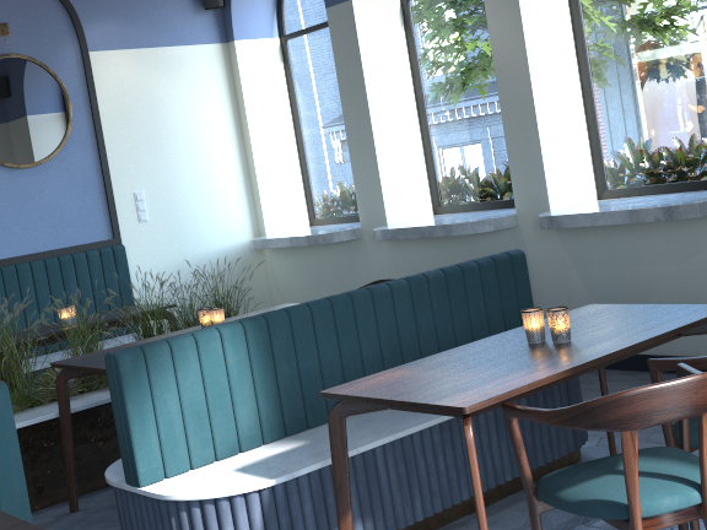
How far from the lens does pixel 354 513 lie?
13.4 feet

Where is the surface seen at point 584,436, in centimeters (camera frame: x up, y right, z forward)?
(-77, 105, 496)

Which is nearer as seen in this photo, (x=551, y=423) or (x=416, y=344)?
(x=551, y=423)

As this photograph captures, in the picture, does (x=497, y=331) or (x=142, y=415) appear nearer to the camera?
(x=142, y=415)

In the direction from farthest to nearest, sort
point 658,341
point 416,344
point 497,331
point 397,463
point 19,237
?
point 19,237, point 497,331, point 416,344, point 397,463, point 658,341

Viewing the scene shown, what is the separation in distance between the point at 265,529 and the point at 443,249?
13.3 feet

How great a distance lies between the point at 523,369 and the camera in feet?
11.4

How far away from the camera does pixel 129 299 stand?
856cm

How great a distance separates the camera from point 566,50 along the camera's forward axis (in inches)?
274

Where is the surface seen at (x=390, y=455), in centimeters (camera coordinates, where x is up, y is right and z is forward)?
(-73, 14, 418)

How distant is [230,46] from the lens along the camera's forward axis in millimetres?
9245

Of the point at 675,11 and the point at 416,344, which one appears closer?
the point at 416,344

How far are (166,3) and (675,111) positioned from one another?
4.39m

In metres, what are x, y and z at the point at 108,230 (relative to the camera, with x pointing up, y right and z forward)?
(0.28, -1.92, 8.55)

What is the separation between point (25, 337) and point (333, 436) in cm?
302

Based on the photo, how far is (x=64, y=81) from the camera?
8.34 metres

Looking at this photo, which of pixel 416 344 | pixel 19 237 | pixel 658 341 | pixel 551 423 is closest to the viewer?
pixel 551 423

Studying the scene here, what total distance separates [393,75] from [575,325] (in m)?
4.39

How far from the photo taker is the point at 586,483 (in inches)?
124

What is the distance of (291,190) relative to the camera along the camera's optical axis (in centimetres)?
952

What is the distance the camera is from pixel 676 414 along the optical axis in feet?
9.54

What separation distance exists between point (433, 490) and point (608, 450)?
3.67ft

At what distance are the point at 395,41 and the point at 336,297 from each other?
13.3ft
